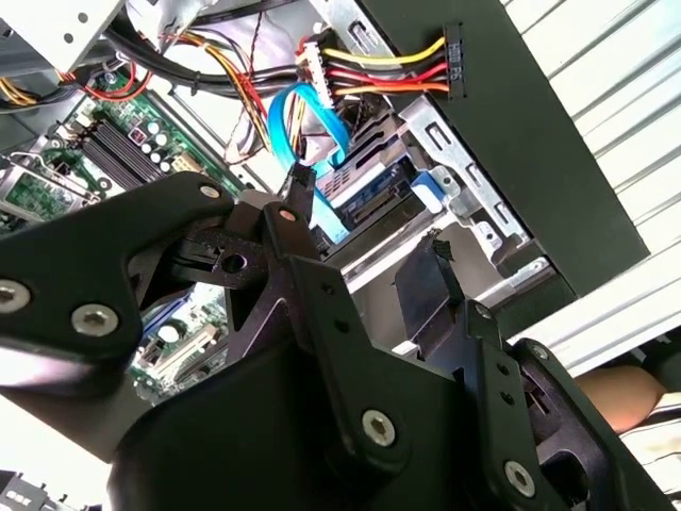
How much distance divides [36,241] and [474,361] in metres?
0.09

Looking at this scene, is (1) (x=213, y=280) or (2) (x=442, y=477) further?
(1) (x=213, y=280)

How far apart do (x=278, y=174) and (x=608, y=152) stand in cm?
27.0

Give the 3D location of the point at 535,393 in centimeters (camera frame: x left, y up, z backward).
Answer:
(-5.1, -3.6, -10.9)

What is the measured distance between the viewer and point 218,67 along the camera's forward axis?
1.017ft

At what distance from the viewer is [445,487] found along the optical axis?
6.7cm

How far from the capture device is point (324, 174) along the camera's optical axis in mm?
268

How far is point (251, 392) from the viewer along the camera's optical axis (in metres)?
0.07

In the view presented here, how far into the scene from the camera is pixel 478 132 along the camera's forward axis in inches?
6.48

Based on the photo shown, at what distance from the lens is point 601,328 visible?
0.42 metres

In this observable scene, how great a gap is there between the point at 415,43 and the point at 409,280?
8.5 centimetres

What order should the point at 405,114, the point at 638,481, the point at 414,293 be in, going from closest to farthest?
the point at 638,481, the point at 414,293, the point at 405,114

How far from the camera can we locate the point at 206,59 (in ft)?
1.01

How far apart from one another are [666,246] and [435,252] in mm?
351

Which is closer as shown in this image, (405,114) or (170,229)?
(170,229)

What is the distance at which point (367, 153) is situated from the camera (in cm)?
23.5

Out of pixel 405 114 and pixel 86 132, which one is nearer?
pixel 405 114

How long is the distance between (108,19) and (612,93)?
339 mm

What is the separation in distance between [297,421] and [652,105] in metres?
0.38

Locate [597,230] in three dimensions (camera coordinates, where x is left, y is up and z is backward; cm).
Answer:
(-11.3, 1.0, -18.3)

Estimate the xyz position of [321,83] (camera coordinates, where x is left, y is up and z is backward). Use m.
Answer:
(0.006, 0.063, -0.156)

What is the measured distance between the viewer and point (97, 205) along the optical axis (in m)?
0.08

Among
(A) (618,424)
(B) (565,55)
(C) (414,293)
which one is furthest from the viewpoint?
(A) (618,424)
